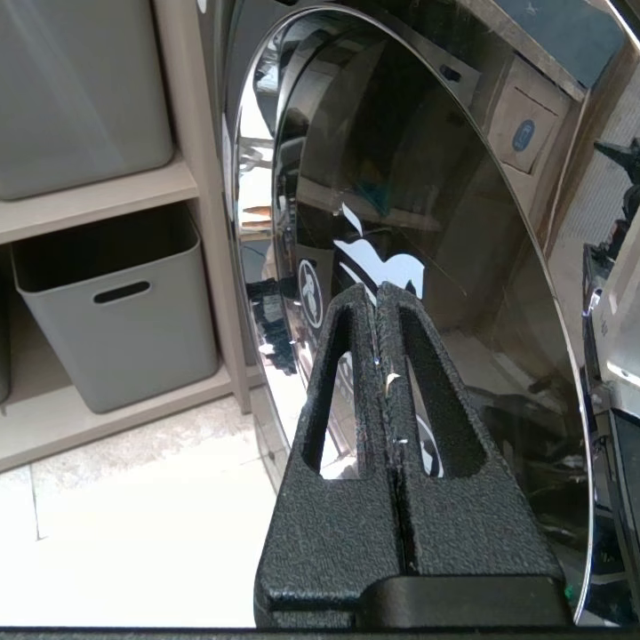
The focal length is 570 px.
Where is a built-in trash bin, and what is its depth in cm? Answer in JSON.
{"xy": [108, 299], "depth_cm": 81.2}
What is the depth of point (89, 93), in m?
0.66
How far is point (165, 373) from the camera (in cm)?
96.9
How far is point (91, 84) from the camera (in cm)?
65.8
